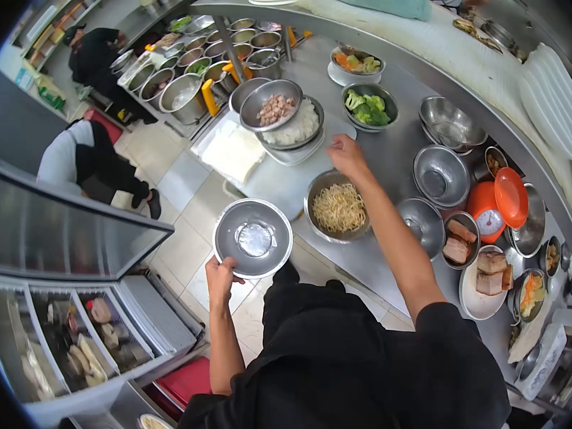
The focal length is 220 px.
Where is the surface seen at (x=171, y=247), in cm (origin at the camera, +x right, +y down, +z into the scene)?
(-83.7, 24.1, 143.7)

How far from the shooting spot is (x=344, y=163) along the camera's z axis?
1.253ft

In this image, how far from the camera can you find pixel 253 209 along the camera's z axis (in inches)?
20.02

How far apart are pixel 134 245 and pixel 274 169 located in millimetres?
1064

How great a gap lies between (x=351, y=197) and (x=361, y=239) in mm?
107

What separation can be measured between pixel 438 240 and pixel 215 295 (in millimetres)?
499

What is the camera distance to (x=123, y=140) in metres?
1.672

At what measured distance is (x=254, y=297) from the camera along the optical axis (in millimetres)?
1308

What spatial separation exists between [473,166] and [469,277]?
13.66 inches

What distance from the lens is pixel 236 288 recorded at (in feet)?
4.422

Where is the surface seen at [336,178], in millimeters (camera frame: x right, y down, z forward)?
(129, -93, 549)

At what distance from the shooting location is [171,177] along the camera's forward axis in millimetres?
1537

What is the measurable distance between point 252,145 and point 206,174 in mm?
1120

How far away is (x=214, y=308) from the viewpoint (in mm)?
392

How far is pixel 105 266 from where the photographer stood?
1.014 metres

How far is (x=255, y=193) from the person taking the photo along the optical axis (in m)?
0.575

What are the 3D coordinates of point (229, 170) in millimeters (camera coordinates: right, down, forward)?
(-159, -123, 593)

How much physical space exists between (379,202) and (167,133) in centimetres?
185.6
